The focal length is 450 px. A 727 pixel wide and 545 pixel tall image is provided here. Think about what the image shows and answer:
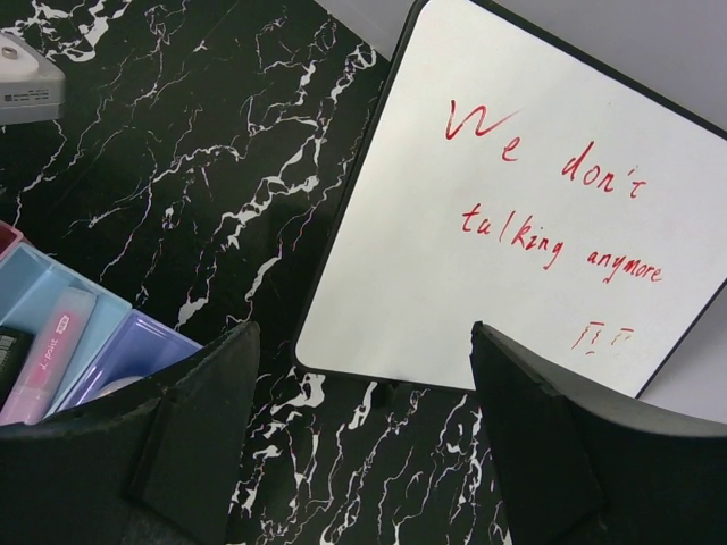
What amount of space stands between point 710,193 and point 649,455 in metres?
0.441

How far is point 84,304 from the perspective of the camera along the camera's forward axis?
12.65 inches

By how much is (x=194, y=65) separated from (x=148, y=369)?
0.903ft

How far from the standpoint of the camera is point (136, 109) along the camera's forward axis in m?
0.377

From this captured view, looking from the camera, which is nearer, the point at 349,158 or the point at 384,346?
the point at 384,346

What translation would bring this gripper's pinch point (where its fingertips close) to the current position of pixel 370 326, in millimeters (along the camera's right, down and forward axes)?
(4, 21, 220)

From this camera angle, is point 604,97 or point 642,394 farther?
point 642,394

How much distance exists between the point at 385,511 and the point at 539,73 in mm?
384

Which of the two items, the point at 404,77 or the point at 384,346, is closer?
the point at 404,77

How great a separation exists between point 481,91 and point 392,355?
0.222 meters

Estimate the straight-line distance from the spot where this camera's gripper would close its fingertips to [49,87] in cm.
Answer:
20.3

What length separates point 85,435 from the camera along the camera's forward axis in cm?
6.2

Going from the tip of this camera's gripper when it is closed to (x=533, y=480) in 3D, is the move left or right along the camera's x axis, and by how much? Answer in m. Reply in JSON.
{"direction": "right", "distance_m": 0.037}

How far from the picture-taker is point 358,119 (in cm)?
46.8

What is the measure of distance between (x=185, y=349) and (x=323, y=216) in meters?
0.185

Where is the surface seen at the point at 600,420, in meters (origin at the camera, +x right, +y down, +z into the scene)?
(0.037, 0.023, 0.070)

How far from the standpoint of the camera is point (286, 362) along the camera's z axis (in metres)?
0.393

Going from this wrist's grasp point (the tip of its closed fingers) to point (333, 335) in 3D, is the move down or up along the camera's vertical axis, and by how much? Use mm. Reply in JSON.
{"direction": "down", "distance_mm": 28}

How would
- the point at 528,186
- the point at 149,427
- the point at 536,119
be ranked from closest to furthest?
the point at 149,427, the point at 536,119, the point at 528,186

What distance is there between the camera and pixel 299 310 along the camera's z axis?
40.6 cm

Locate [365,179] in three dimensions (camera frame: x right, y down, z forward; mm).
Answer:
(-2, -67, 308)

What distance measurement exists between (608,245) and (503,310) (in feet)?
0.356

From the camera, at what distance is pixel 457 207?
1.103ft

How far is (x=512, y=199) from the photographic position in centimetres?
34.5

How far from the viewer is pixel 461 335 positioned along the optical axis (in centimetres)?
39.9

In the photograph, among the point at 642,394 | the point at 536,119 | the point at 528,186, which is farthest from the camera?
the point at 642,394

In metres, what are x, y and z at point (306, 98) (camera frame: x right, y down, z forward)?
(-0.062, -0.181, 0.447)
